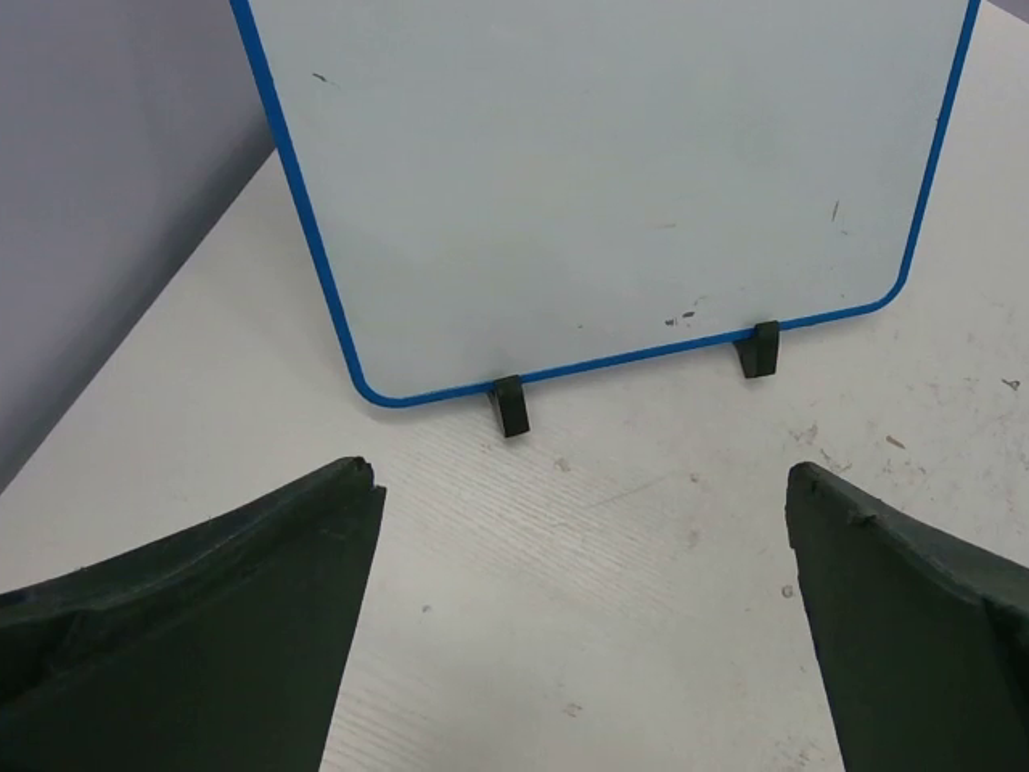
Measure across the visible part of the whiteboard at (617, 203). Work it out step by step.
Real span: about 30.0 cm
Endpoints: (296, 203), (925, 203)
Span in pixels = 925 - 296 = 629 px
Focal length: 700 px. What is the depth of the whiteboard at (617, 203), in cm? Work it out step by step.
Depth = focal length * real span / span in pixels = 700 * 30.0 / 629 = 33.4 cm
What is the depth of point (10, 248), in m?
0.291
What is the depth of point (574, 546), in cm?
36.0
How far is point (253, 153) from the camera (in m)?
0.401
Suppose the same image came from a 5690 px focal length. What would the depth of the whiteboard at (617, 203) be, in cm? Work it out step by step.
Depth = focal length * real span / span in pixels = 5690 * 30.0 / 629 = 271.4 cm
